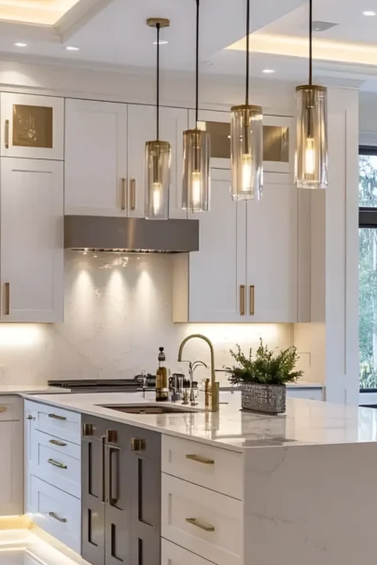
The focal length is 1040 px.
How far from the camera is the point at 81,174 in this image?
22.5ft

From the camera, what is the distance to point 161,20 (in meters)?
5.80

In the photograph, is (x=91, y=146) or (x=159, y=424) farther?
(x=91, y=146)

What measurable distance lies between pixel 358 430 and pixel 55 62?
3.73 metres

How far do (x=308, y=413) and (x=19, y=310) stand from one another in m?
2.63

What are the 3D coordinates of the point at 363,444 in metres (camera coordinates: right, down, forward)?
(0.62, 0.57, 3.63)

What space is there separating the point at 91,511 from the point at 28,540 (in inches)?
52.2

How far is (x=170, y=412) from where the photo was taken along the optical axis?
16.7ft

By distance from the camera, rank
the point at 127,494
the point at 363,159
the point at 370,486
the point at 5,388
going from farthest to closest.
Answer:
1. the point at 363,159
2. the point at 5,388
3. the point at 127,494
4. the point at 370,486

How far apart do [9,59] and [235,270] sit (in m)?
2.02

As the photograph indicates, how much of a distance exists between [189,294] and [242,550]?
146 inches

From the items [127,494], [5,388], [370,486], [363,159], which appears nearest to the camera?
[370,486]

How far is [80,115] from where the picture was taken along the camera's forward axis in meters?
6.85

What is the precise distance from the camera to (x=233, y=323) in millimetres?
7434

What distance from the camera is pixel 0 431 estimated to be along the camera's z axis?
6379 millimetres

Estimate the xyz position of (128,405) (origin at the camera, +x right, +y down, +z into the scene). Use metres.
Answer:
(-0.30, 0.62, 5.25)

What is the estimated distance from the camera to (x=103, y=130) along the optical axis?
22.6 feet

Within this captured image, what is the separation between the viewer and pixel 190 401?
523cm

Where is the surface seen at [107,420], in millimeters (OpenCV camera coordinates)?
(-374, 641, 4815)

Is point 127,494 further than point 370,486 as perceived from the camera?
Yes

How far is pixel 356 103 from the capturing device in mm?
7357

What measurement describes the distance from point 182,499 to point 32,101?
3.56 metres

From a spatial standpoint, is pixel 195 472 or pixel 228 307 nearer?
pixel 195 472
